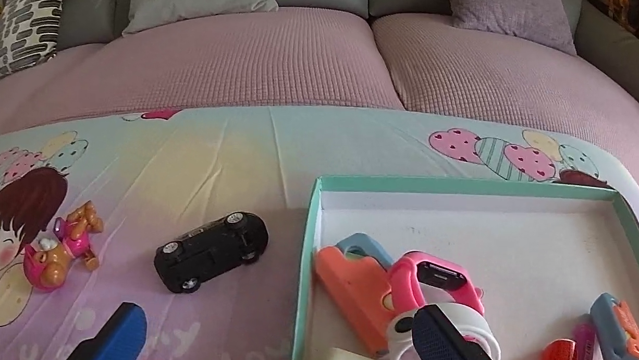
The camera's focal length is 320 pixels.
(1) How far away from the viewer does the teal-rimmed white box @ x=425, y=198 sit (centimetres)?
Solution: ~20.8 centimetres
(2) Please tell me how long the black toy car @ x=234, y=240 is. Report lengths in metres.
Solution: ~0.074 metres
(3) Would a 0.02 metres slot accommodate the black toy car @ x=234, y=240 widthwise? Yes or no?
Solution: no
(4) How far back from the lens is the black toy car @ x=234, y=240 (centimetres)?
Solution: ~20.0 centimetres
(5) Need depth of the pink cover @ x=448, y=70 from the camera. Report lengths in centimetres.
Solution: ~39.8 centimetres
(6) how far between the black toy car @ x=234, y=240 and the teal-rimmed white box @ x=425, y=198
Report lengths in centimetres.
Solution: ~13.4 centimetres
